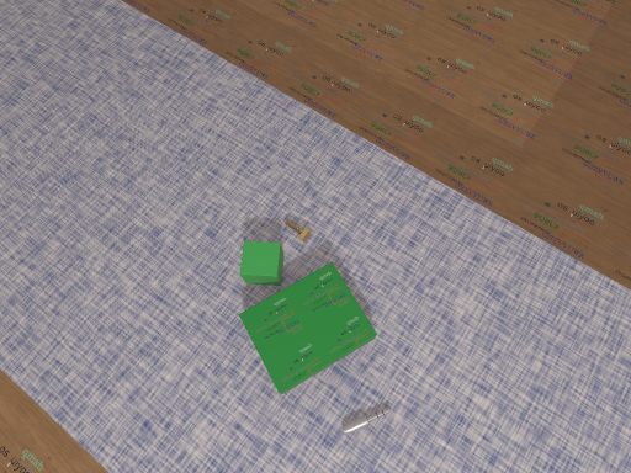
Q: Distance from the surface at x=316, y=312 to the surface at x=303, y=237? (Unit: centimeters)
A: 11.0
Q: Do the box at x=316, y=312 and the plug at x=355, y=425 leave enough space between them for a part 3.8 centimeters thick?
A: yes
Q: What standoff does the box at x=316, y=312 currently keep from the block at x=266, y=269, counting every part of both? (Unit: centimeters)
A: 1.6
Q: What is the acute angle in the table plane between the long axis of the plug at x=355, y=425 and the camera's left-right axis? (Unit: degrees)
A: 23
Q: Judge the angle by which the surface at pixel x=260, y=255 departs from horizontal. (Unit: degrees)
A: 0
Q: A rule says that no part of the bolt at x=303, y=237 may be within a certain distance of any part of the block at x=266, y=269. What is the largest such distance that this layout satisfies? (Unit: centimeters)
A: 2.8
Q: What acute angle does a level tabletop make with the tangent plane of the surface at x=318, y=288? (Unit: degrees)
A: 0
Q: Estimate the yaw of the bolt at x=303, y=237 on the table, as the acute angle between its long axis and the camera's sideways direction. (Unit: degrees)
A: 37
